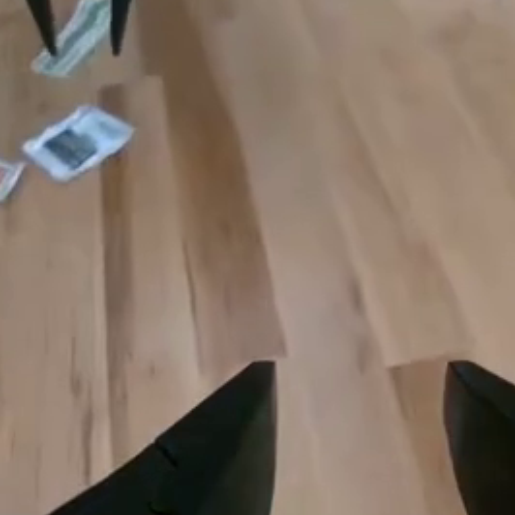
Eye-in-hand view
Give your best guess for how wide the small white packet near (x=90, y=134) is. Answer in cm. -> roughly 5.5 centimetres
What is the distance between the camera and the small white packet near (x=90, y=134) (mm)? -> It's roughly 398 millimetres from the lens.
